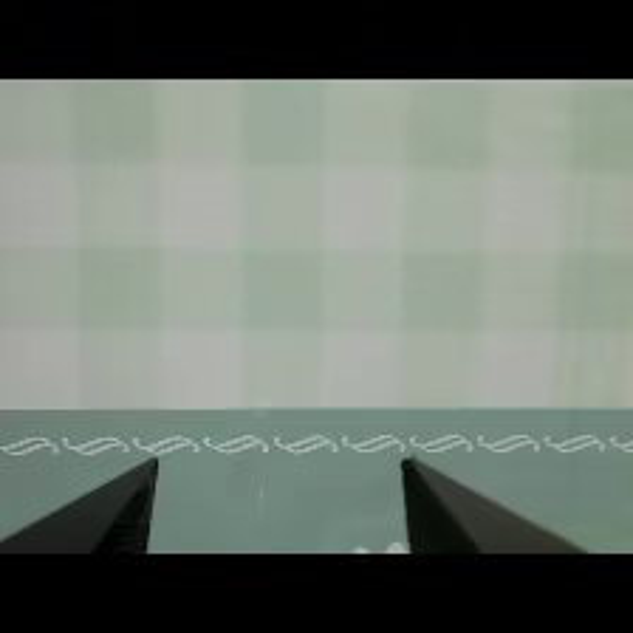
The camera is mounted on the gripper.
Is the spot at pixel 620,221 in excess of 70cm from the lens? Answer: no
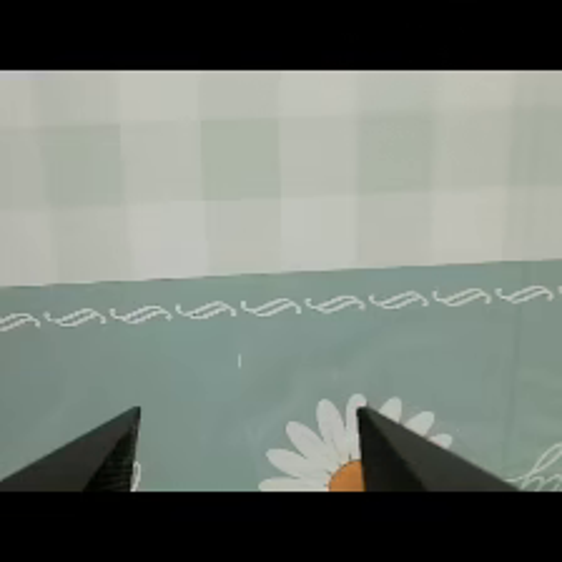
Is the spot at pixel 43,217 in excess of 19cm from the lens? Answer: yes
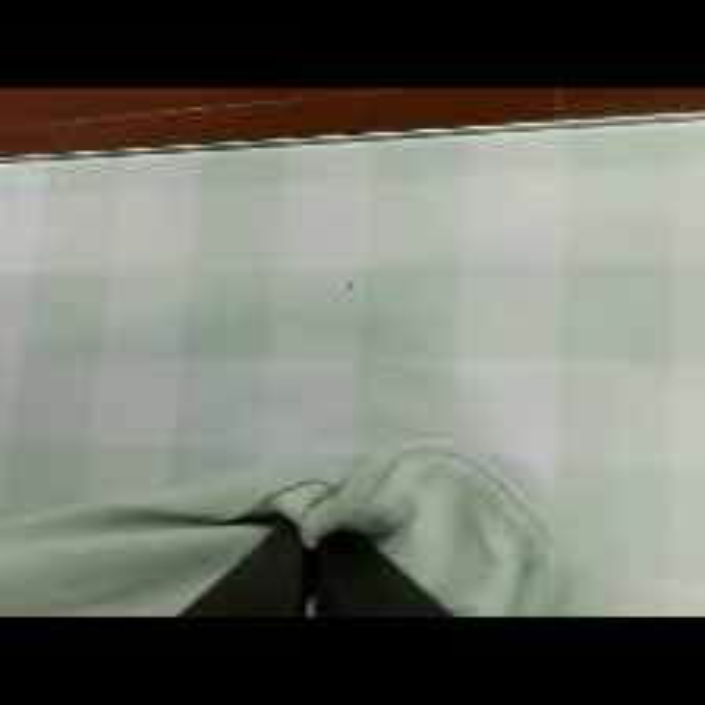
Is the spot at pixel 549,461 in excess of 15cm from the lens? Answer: yes
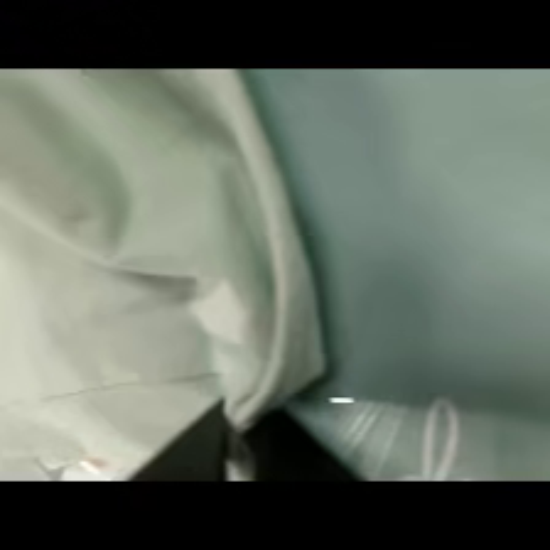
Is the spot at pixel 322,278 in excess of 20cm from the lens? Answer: no
